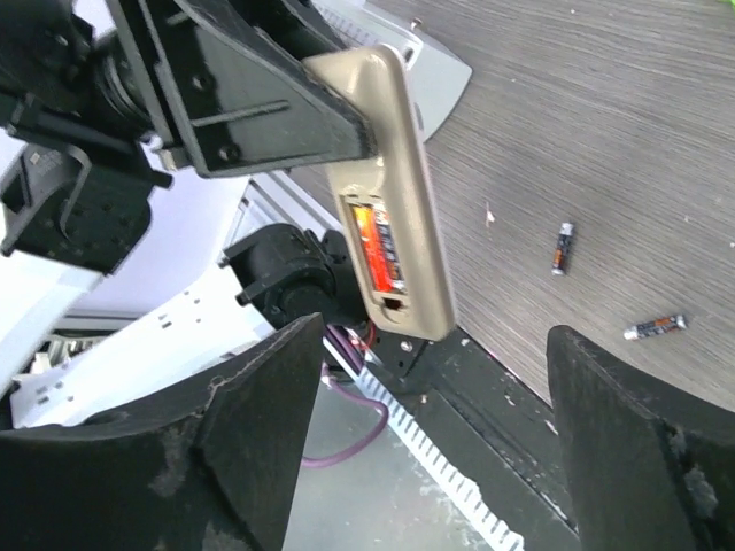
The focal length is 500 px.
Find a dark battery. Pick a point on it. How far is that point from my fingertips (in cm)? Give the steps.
Where the fingertips would meet: at (432, 333), depth ≈ 14.9 cm
Dark battery: at (563, 247), depth ≈ 39.6 cm
Forward = object depth − fingertip depth = 39.6 − 14.9 = 24.7 cm
Right of the fingertips ≈ 9.9 cm
Down from the fingertips ≈ -4.1 cm
Distance = √(forward² + right² + down²) = √(24.7² + 9.9² + (-4.1)²) = 26.9 cm
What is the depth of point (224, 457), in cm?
8.4
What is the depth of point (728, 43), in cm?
34.1
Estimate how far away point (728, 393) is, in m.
0.320
